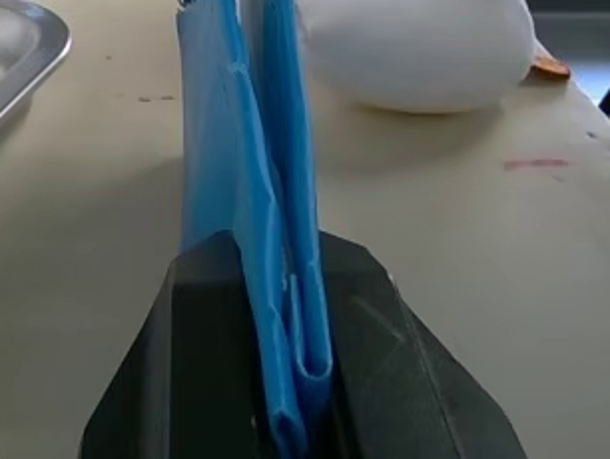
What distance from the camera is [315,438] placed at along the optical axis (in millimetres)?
66

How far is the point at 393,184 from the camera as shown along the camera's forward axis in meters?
0.231

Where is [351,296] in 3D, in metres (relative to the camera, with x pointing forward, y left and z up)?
(0.075, -0.004, -0.006)

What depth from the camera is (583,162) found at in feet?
0.819

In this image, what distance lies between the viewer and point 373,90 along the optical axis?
247 millimetres

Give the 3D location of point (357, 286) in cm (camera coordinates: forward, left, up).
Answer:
(7.7, -0.5, -0.5)

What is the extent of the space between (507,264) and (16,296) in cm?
11.9

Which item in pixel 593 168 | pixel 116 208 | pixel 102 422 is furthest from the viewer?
pixel 593 168

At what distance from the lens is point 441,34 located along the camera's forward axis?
237 mm

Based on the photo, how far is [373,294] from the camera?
0.076 meters

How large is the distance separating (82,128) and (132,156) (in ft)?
0.076

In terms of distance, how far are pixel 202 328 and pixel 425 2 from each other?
0.188 m

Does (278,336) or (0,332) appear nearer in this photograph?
(278,336)

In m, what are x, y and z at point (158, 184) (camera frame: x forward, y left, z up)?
(0.218, 0.041, 0.012)

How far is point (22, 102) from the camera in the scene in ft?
0.733

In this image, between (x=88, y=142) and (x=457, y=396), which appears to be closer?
(x=457, y=396)

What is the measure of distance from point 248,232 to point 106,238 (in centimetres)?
12.9

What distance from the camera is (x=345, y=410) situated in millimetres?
64

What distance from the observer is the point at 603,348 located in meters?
0.182

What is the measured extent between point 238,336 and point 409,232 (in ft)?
0.490

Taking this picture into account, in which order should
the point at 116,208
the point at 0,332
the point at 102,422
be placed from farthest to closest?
the point at 116,208 > the point at 0,332 > the point at 102,422

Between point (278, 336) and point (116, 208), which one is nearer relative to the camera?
point (278, 336)

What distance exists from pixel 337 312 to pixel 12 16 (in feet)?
0.759
